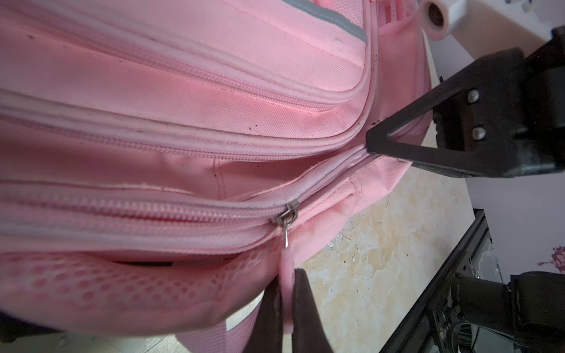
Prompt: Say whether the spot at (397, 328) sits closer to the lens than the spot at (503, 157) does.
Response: no

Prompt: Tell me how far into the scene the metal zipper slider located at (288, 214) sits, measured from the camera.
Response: 10 cm

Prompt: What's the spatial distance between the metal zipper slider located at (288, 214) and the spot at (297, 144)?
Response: 4 cm

